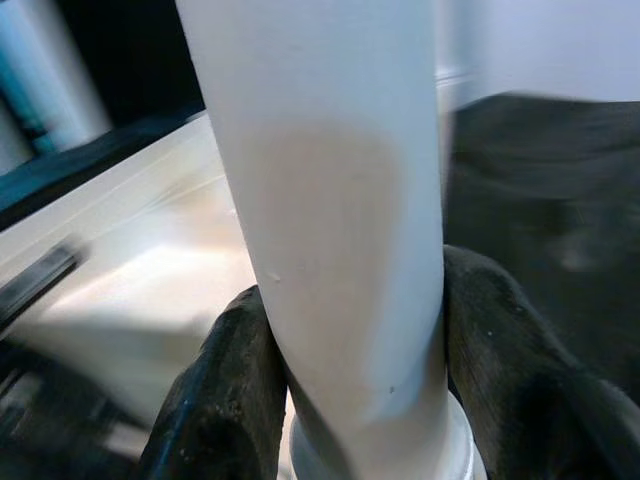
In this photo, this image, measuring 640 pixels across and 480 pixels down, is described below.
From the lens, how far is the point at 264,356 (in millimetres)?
67

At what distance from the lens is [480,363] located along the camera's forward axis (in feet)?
0.205

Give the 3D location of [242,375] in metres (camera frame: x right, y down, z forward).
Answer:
(-0.012, 0.021, 0.061)

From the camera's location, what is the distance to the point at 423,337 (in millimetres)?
69

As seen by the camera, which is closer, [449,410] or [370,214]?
[370,214]

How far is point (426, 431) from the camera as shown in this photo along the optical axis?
0.079 m

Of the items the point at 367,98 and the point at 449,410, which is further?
the point at 449,410

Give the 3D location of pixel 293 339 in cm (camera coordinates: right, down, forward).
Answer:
(-0.5, 1.8, 6.9)

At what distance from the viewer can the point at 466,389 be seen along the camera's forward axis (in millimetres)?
69

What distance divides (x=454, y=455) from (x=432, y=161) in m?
0.065

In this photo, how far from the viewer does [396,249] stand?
6.1cm

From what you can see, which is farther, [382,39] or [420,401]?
[420,401]

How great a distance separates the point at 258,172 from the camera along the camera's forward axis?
6.0 cm

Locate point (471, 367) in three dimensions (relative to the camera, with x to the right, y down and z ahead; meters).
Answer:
(0.025, 0.021, 0.065)

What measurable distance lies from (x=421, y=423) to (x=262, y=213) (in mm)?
51

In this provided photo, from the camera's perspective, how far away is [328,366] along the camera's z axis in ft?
0.225

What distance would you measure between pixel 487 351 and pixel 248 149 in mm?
47

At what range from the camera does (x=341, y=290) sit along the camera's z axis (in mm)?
62

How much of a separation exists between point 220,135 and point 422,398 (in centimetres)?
5.8
